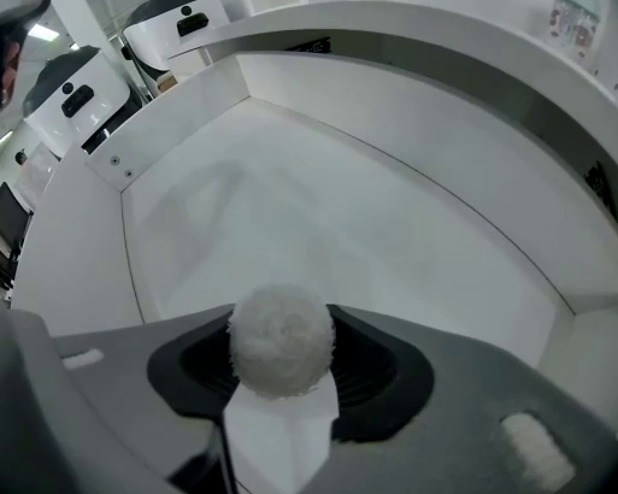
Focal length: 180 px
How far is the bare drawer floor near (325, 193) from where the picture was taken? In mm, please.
~155 mm
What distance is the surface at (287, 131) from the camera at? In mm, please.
~193 mm
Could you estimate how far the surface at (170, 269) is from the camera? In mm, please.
~144 mm
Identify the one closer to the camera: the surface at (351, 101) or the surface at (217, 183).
the surface at (351, 101)
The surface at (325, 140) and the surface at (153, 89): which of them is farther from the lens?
the surface at (153, 89)
